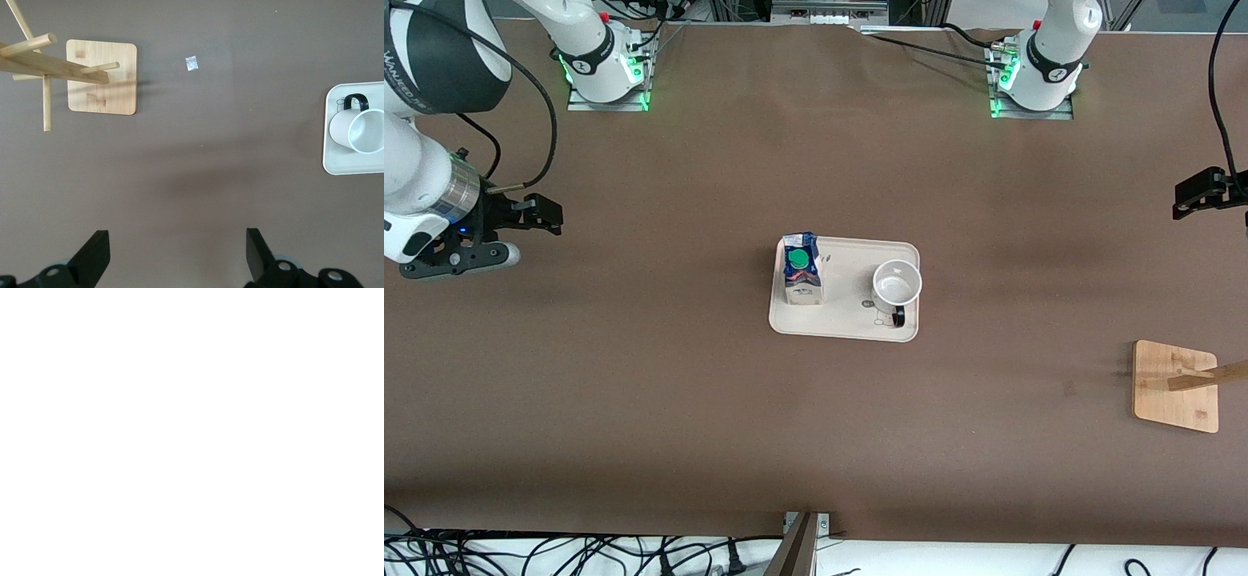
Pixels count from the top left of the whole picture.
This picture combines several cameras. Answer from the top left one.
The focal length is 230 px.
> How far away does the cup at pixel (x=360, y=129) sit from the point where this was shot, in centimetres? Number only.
54.1
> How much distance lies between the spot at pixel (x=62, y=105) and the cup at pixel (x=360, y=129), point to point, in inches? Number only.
27.9
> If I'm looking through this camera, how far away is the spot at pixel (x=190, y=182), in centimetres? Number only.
58.6
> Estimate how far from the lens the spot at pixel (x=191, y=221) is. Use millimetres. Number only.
607
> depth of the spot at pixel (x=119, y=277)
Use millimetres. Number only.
644
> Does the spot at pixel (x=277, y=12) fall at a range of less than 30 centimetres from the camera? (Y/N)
N
